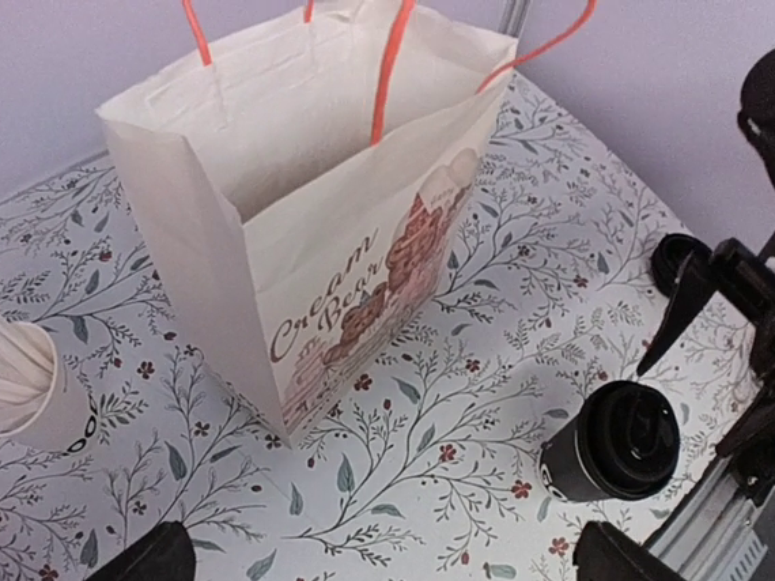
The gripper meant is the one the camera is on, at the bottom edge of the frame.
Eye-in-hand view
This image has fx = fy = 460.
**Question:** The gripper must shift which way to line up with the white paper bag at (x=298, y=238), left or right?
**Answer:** Left

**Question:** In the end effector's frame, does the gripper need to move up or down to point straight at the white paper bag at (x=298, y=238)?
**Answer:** Up

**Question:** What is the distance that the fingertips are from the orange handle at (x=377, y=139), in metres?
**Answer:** Approximately 0.135m

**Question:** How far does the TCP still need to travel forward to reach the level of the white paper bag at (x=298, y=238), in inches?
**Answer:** Approximately 3.9in

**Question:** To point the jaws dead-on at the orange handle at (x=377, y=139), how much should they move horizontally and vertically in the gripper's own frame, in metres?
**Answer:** 0.003m left, 0.077m up

